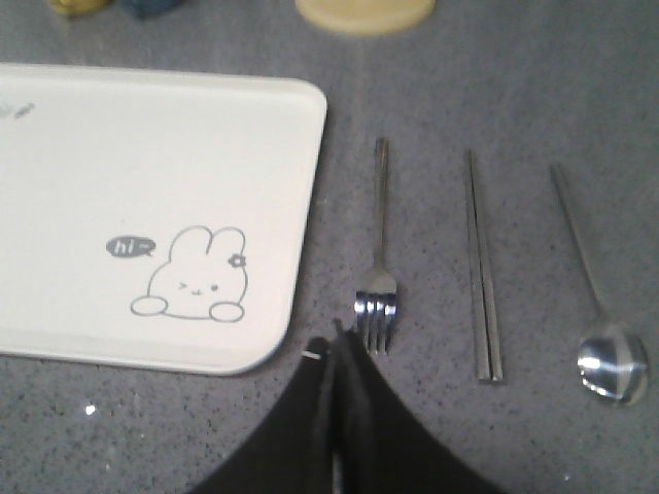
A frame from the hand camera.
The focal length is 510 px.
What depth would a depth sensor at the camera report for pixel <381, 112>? Maybe 42.0 centimetres.
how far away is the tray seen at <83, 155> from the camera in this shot Around 38.6 centimetres.
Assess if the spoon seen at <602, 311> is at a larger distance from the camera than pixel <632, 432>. Yes
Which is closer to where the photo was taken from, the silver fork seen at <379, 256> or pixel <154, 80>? The silver fork seen at <379, 256> is closer to the camera.
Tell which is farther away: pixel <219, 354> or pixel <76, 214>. That's pixel <76, 214>.
